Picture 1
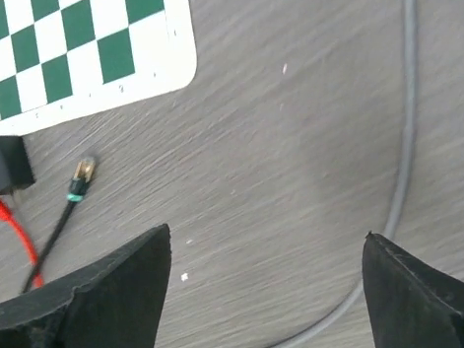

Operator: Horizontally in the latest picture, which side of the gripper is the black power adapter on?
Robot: left
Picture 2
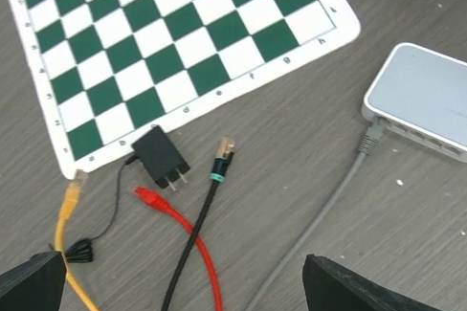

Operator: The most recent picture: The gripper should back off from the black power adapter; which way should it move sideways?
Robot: right
